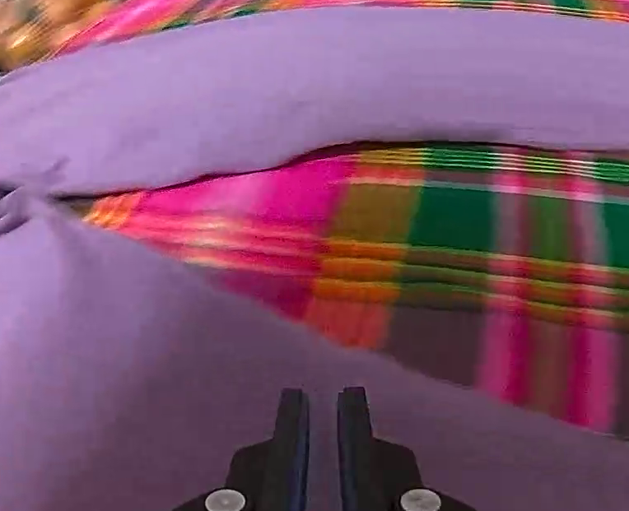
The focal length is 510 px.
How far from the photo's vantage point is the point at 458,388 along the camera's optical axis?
14.0 cm

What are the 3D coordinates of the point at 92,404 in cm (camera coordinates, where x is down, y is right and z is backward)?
(5.2, -7.8, -16.0)

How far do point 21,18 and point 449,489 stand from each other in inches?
39.77

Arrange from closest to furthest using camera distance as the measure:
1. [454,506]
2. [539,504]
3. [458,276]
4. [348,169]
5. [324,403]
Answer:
[454,506] < [539,504] < [324,403] < [458,276] < [348,169]

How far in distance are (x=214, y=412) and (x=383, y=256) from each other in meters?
0.082

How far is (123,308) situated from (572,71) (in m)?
0.256

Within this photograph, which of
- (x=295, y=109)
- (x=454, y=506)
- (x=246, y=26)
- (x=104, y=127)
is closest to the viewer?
(x=454, y=506)

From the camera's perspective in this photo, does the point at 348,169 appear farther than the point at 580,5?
No

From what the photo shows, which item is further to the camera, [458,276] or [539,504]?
[458,276]

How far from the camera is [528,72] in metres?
0.246

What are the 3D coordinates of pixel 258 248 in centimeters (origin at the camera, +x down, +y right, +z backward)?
(-0.3, -2.2, -20.0)

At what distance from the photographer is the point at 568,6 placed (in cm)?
32.5

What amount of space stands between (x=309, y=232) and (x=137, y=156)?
122 millimetres

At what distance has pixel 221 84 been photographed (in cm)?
29.5

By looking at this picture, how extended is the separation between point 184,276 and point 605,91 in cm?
22.7

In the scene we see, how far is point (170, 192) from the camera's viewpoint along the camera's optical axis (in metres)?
0.240

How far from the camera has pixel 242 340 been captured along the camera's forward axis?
16.3cm

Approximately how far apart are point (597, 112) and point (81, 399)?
26.1 centimetres

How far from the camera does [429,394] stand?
0.457ft

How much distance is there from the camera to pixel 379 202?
20.5 centimetres

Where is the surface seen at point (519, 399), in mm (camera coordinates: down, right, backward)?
(42, 60, -136)

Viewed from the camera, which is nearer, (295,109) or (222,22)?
(295,109)

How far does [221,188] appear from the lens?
234 mm
